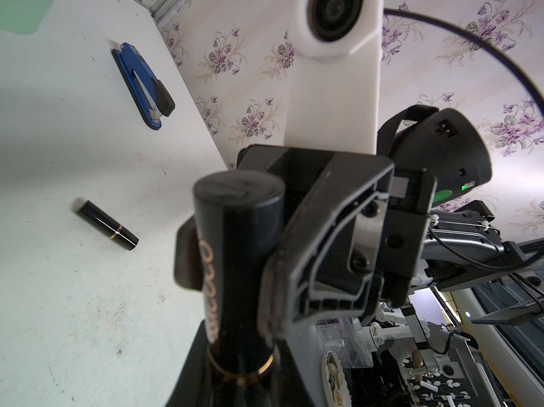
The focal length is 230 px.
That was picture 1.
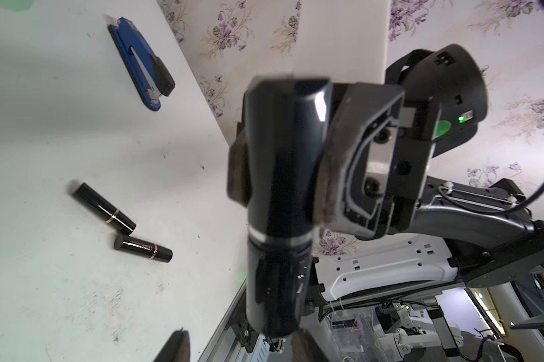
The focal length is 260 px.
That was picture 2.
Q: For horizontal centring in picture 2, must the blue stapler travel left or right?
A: right
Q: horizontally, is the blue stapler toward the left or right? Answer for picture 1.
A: left
